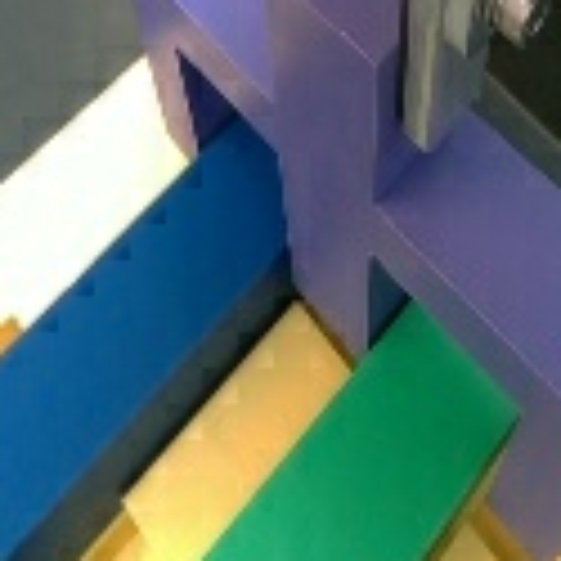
Q: How far into the scene is the surface at (177, 235), counting from the camera? A rough figure will do.
A: 21 cm.
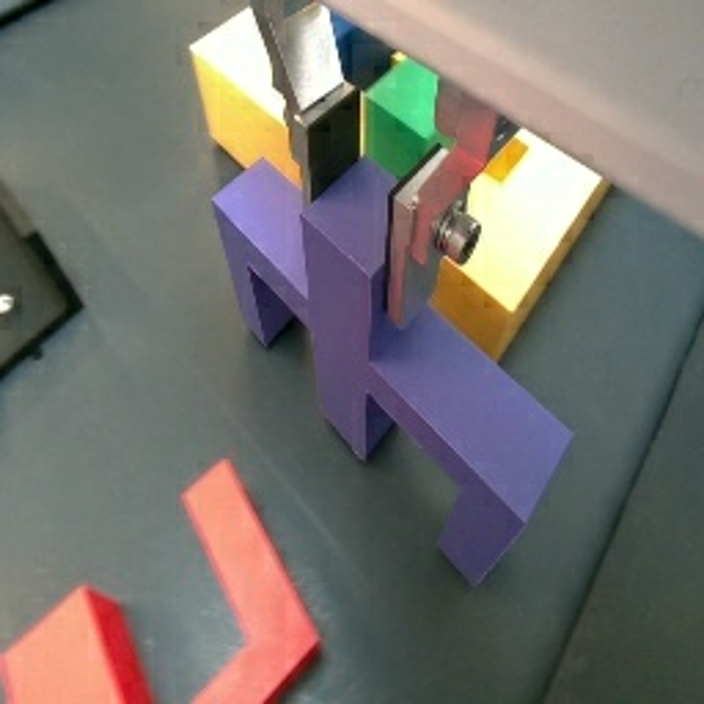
Q: How far into the scene is the surface at (81, 389), counting from the camera? A rough figure will do.
A: 23 cm.
